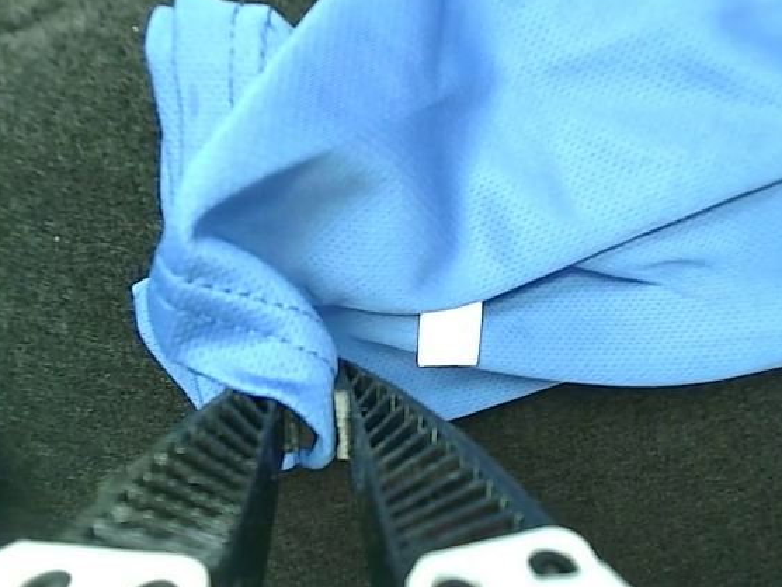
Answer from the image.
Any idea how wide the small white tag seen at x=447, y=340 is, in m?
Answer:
0.015 meters
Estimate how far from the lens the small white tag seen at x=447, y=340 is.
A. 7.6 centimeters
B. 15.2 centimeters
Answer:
B
